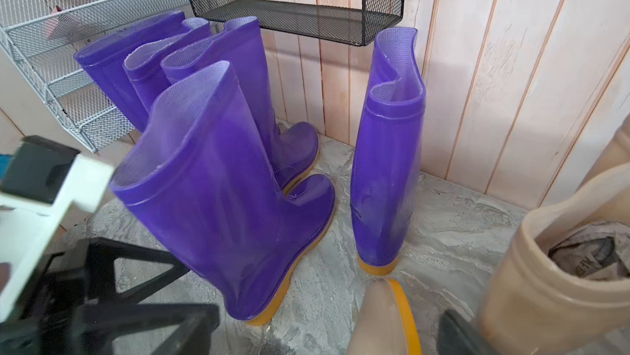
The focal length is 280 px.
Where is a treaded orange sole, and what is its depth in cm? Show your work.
Position in the image: (371, 269)
Edges: (359, 265), (394, 267)
Size in the image = sqrt((394 - 359)^2 + (267 - 265)^2) = 35 px
Actual size: about 4.8 cm
Depth = focal length * actual size / size in the image = 280 * 4.8 / 35 = 38.4 cm
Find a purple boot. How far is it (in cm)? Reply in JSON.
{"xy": [194, 181], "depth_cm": 20.7}
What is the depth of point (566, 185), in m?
0.430
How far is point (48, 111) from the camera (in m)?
0.492
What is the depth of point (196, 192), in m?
0.210
